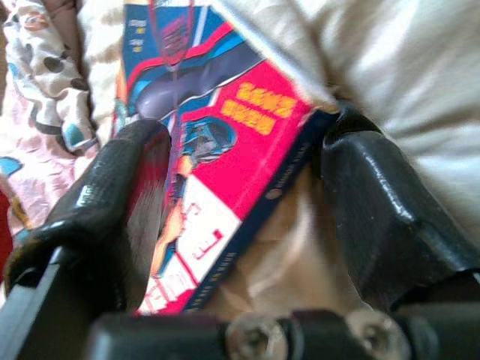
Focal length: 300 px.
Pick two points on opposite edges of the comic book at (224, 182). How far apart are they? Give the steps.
True size ≈ 9.8 cm
Edge pixels: (224, 21), (224, 274)
Size in pixels = 274 - 21 = 253 px
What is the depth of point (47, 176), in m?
0.327
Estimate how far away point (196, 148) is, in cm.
12.6
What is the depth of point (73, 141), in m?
0.301
